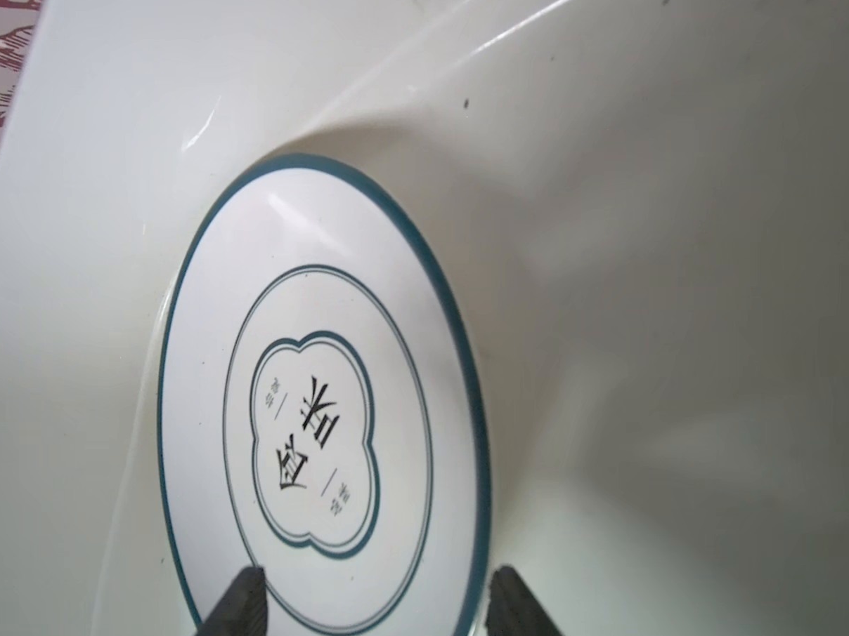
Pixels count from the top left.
### How far is it from the fingertips to the line-motif plate located at (325, 451)? If something is missing from the image, reply skip.
roughly 6.9 centimeters

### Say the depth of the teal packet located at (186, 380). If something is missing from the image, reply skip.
skip

